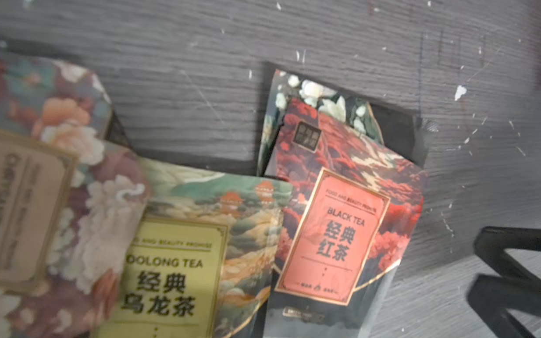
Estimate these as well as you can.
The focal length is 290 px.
Straight-line distance, the spot at pixel (332, 241) to the spot at pixel (526, 71)?
a: 0.345 m
b: 0.187 m

b

Quick one: depth of the spot at pixel (332, 241)?
a: 0.242 m
b: 0.121 m

b

Tell me if the spot at pixel (226, 244) is beyond 0.062 m from the camera.
a: Yes
b: No

a

